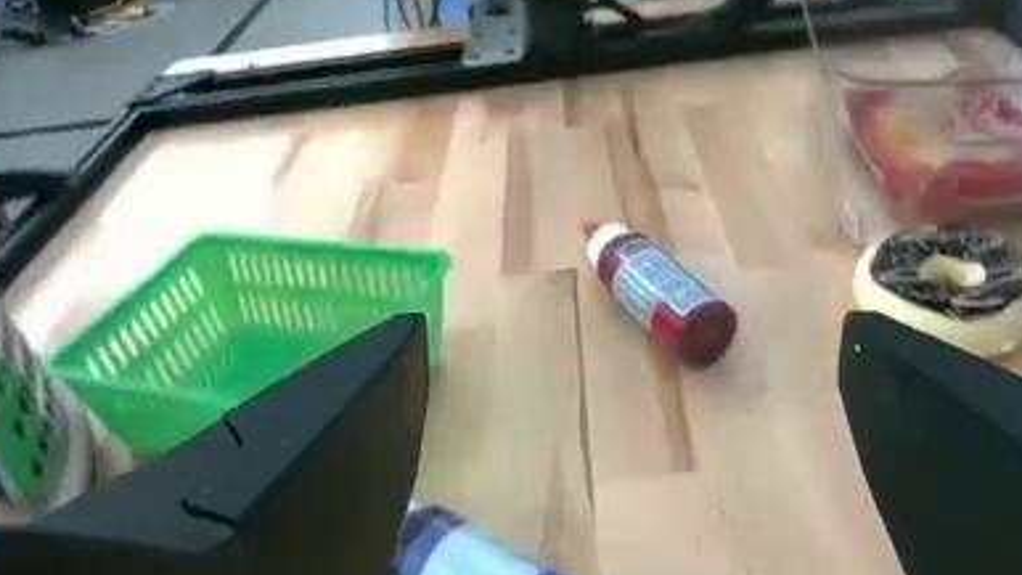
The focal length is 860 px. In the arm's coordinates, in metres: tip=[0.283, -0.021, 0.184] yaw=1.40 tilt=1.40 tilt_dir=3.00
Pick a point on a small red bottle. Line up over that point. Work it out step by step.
Small red bottle: at (681, 313)
Spot straight below the gripper: below the picture
Error right in the picture ≈ 0.019 m
Error up in the picture ≈ 0.224 m
Picture right, in the arm's axes = (cos(yaw), sin(yaw)) = (cos(1.40), sin(1.40)) = (0.170, 0.985)
Picture up, in the arm's axes = (-sin(yaw), cos(yaw)) = (-0.985, 0.170)
Move = error right · picture right + error up · picture up = 0.019 · (0.170, 0.985) + 0.224 · (-0.985, 0.170) = (-0.217, 0.057) m
New position = tip + move = (0.283, -0.021) + (-0.217, 0.057) = (0.066, 0.036) m
Length of the move = √((-0.217)² + 0.057²) = 0.224 m
Lined up before the move (within 0.02 m)? 0.224 ≥ 0.02, so no
